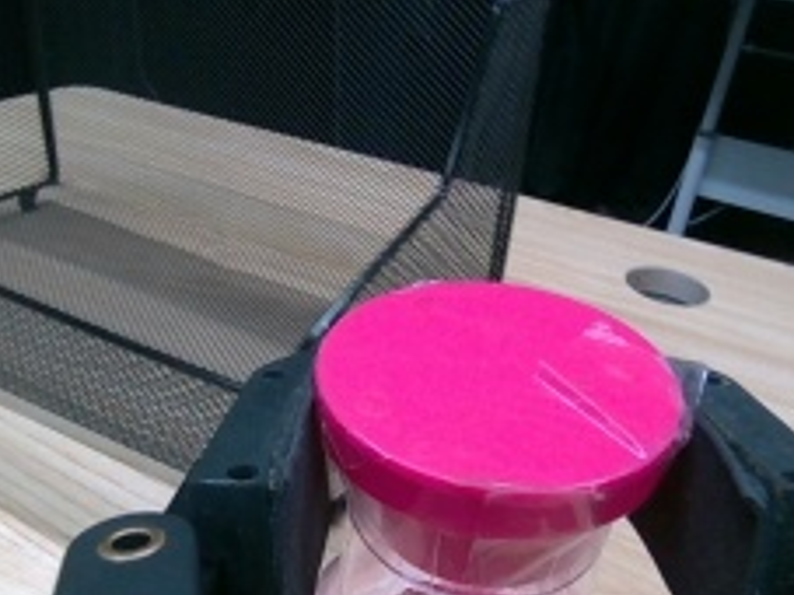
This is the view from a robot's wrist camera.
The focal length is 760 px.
* **the pink lid @ (498, 400)_width:** 3.5 cm
* **the basket @ (47, 225) observed depth:** 43.5 cm
